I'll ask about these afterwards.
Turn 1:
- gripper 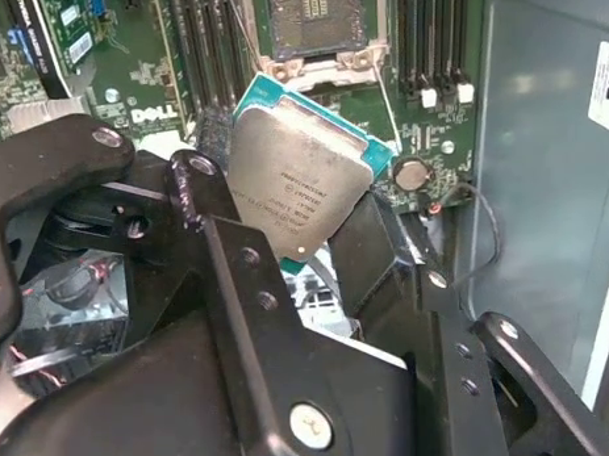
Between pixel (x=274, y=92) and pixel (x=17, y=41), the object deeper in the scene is pixel (x=17, y=41).
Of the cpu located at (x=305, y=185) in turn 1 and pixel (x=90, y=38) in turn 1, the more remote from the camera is pixel (x=90, y=38) in turn 1.
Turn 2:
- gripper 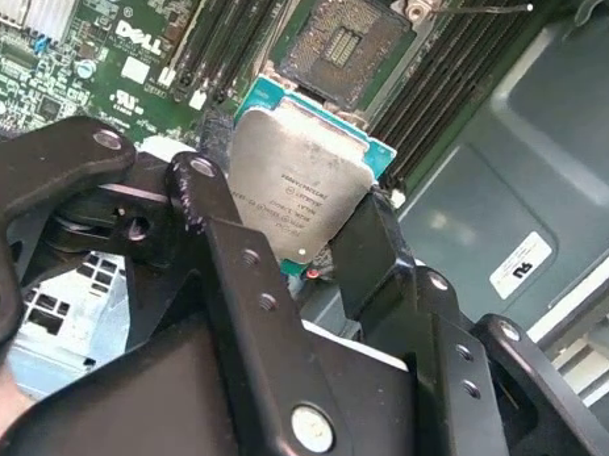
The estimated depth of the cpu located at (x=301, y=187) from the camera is 14.5 centimeters.
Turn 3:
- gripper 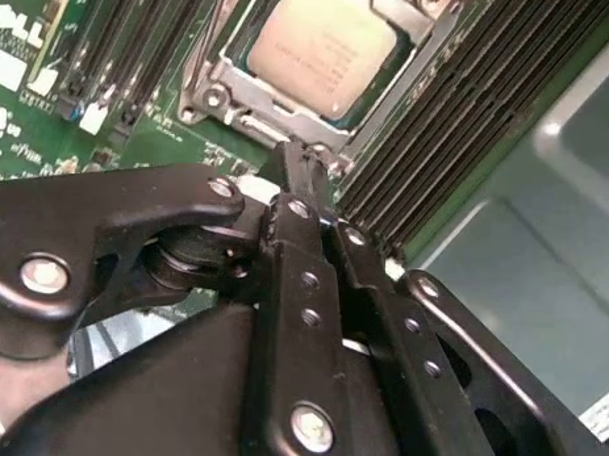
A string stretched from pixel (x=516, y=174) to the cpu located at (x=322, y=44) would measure 9.5 centimeters.
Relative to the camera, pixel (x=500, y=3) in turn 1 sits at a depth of 27.3 centimeters.
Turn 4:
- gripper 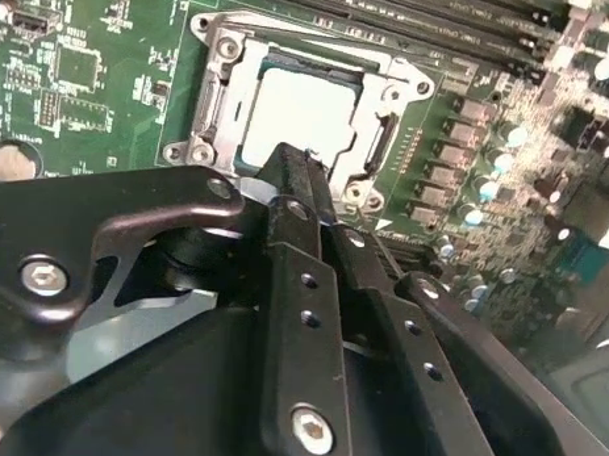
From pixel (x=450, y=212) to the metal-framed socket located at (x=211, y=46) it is 13.5 centimeters.
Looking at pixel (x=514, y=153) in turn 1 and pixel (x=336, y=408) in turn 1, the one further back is pixel (x=514, y=153) in turn 1.
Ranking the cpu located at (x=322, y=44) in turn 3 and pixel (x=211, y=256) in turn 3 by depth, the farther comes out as the cpu located at (x=322, y=44) in turn 3.
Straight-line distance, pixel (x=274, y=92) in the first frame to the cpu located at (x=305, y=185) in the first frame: 2.7 centimeters.
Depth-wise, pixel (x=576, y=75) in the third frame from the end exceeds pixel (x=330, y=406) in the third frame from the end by 19.6 centimeters.
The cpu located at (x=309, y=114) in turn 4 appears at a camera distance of 21.4 centimeters.
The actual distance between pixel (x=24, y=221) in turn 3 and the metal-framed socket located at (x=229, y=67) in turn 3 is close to 12.7 centimeters.
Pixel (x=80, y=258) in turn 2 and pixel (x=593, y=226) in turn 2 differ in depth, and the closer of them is pixel (x=80, y=258) in turn 2.
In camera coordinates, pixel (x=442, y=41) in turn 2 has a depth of 29.1 centimeters.
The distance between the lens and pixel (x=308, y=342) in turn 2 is 7.6 centimeters.
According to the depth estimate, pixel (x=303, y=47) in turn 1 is 28.4 centimeters from the camera.
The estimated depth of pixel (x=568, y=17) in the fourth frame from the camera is 19.6 centimeters.
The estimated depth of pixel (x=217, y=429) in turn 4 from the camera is 6.6 centimeters.
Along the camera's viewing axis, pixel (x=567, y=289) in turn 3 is 17.1 centimeters out.
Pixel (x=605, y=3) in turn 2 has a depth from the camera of 26.2 centimeters.
